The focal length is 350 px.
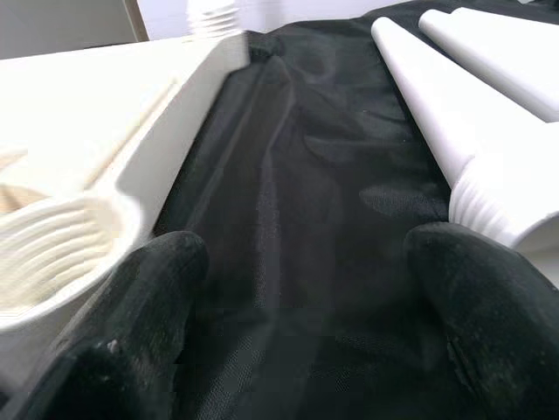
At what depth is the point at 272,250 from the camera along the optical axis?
0.387 feet

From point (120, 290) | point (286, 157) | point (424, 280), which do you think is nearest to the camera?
point (120, 290)

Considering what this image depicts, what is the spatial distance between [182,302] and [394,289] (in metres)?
0.059

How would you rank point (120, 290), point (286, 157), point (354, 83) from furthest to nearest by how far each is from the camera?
point (354, 83) → point (286, 157) → point (120, 290)

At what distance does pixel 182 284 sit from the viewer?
80 millimetres

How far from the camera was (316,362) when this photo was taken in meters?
0.087

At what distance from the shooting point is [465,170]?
0.360ft

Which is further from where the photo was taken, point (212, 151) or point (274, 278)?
point (212, 151)

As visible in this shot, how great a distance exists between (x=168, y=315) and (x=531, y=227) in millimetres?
81

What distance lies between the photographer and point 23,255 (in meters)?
0.084

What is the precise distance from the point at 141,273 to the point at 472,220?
8.5 centimetres

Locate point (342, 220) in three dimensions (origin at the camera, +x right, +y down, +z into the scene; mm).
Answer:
(23, 6, 128)

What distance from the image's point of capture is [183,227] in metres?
0.135

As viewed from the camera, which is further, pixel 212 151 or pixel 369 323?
pixel 212 151

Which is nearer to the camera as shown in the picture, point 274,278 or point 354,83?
point 274,278

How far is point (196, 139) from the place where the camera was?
7.51 inches

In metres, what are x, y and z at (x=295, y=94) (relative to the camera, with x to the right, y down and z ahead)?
(0.011, -0.072, 0.228)

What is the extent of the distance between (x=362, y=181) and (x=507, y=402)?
0.318 feet

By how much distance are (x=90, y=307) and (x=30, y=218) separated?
1.57 inches

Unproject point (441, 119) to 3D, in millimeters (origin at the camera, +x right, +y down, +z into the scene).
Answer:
(65, -35, 141)

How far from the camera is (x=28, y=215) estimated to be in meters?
0.086

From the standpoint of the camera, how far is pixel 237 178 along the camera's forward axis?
0.158 meters

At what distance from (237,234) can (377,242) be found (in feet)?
0.160
